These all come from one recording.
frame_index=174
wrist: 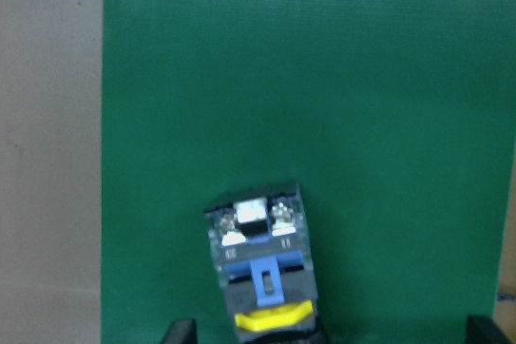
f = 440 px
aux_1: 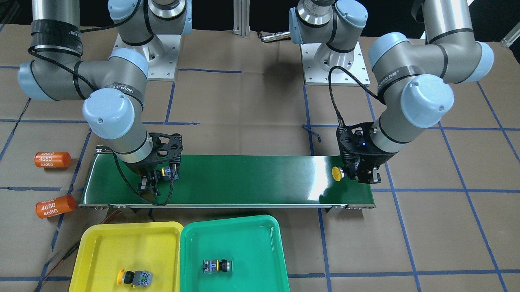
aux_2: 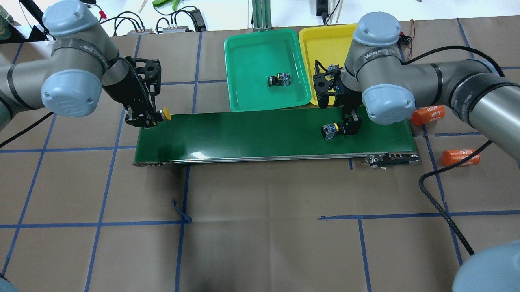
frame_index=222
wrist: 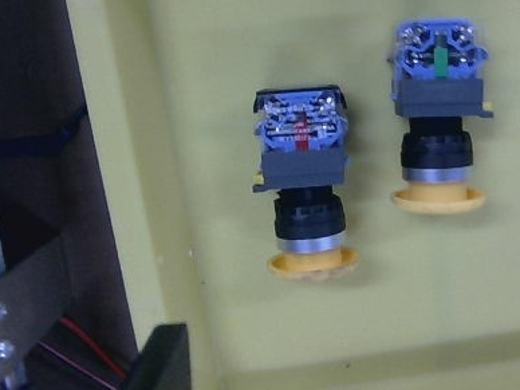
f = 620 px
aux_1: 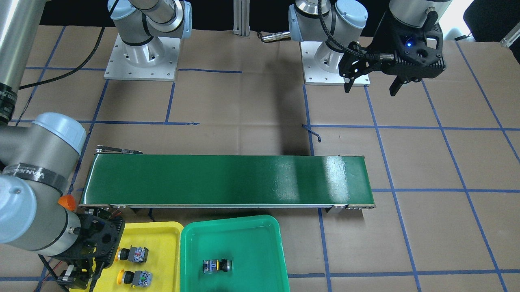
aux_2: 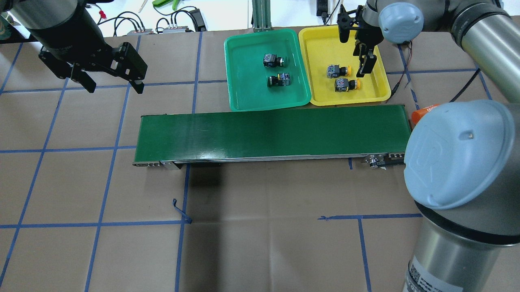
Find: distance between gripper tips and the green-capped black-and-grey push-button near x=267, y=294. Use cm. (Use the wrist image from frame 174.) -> 3.8 centimetres, roughly.
